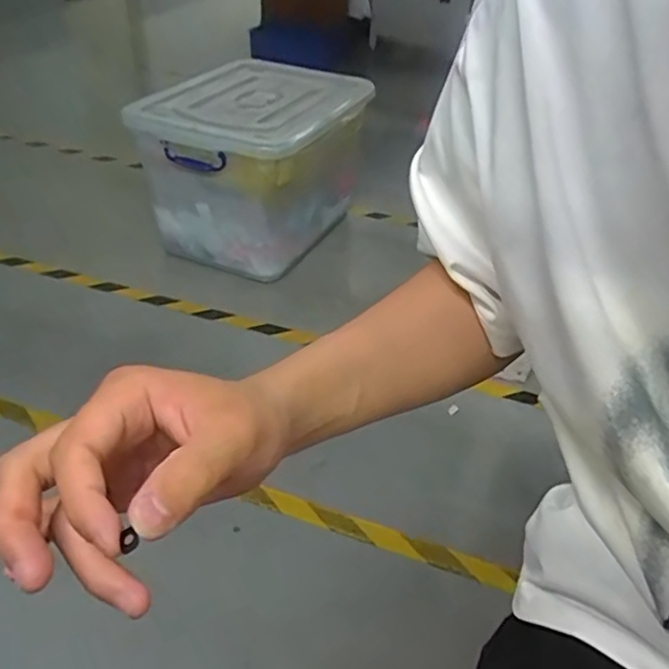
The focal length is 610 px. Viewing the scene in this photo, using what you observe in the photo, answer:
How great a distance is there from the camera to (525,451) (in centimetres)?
129.1

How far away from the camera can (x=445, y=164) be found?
0.376 m

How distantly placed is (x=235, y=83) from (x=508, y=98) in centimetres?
168.7

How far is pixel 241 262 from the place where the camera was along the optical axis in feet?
5.545

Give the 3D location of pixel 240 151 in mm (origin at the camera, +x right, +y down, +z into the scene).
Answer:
(-224, -437, 1469)

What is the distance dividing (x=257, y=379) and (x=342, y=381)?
0.056 meters

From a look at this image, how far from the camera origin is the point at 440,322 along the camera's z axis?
1.306 ft

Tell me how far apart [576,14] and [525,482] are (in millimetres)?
1172

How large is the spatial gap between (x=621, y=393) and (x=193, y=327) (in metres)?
1.415

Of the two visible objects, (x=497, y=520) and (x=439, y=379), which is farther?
(x=497, y=520)

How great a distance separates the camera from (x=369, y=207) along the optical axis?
2.064 metres

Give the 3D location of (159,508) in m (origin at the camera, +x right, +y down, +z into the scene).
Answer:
(-0.065, 0.064, 0.226)

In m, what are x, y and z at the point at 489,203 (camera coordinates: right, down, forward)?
(0.082, -0.070, 0.327)

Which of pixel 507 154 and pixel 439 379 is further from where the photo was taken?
pixel 439 379

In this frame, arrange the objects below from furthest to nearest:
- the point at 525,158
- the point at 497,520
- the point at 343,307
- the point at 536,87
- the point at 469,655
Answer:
1. the point at 343,307
2. the point at 497,520
3. the point at 469,655
4. the point at 525,158
5. the point at 536,87

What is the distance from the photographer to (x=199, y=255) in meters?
1.725

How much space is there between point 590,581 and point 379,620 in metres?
0.791

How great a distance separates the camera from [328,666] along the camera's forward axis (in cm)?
100.2

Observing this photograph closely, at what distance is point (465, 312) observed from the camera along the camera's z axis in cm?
40.7

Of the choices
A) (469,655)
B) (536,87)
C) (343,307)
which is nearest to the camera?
(536,87)

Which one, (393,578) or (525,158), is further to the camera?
(393,578)

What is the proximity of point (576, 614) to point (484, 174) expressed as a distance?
24.9cm

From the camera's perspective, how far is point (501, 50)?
0.965 feet
